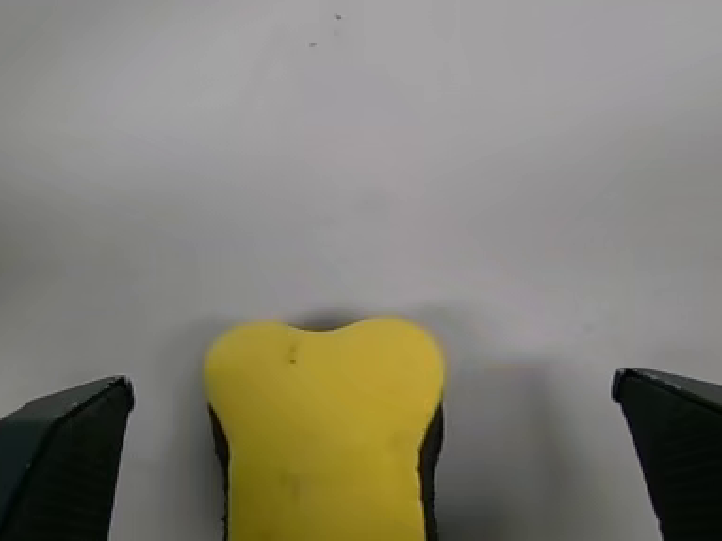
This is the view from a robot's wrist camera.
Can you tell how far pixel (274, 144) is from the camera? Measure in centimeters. 14.3
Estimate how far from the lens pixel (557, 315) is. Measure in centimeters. 12.7
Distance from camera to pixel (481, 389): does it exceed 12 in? Nope.
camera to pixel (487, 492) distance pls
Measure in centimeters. 11.2
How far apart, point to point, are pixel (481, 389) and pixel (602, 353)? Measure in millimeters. 21
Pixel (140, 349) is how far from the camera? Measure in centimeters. 12.2
